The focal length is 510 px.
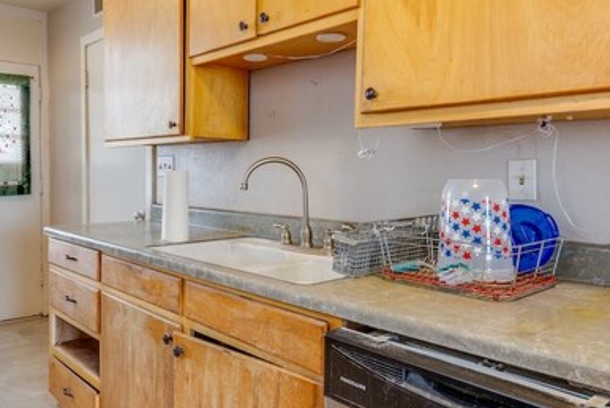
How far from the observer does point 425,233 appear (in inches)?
61.4

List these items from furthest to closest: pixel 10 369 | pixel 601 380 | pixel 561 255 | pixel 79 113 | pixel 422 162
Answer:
pixel 79 113 > pixel 10 369 > pixel 422 162 > pixel 561 255 > pixel 601 380

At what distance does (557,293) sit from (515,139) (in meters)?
0.44

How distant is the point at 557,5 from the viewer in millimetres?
1127

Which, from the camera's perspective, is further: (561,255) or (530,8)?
(561,255)

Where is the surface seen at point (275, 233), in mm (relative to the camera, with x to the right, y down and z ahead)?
(-129, 120, 2107)

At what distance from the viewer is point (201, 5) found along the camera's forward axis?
1932mm

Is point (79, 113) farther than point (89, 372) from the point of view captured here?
Yes

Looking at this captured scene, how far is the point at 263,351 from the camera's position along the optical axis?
1324mm

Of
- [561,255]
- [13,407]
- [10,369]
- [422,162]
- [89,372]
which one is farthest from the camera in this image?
[10,369]

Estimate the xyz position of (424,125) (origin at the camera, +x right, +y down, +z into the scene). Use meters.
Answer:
(0.34, -0.23, 1.55)

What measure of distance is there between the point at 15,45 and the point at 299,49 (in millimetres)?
3084

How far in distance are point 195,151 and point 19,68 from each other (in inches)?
90.5

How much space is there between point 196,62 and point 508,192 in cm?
122

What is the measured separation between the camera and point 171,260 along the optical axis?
1586 mm

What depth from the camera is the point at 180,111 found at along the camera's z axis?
2055 millimetres

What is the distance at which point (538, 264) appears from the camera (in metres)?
1.39

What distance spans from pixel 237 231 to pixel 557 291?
131 centimetres

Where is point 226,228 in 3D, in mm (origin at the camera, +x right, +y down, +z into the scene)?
(-370, 113, 2338)

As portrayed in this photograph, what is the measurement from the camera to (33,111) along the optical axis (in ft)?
12.7

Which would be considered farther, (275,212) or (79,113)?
(79,113)

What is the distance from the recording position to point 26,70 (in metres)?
3.83

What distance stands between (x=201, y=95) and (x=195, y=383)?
114 cm
